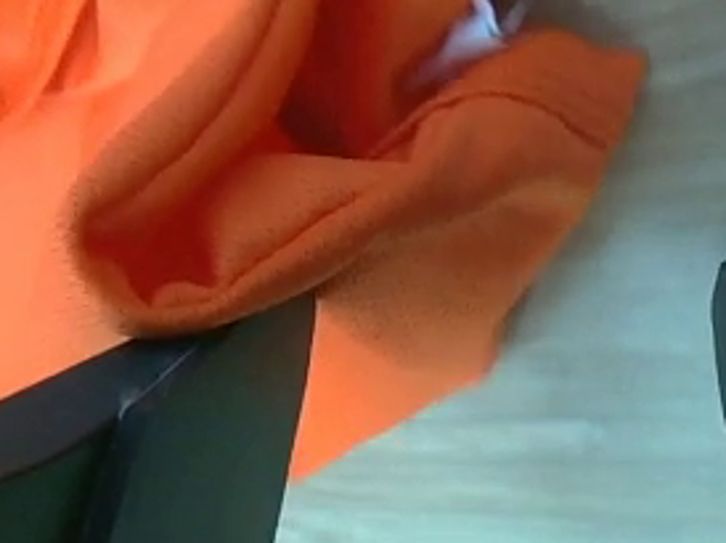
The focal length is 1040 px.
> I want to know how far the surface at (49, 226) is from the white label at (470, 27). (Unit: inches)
Around 5.3 inches, point to point.
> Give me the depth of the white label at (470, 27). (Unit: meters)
Depth: 0.150 meters.
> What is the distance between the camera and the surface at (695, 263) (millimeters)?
151 millimeters from the camera.
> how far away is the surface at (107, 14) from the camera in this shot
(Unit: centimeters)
About 19.0 centimeters from the camera.
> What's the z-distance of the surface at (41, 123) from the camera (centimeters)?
Close to 23.1 centimeters.
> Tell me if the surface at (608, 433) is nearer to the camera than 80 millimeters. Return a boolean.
False
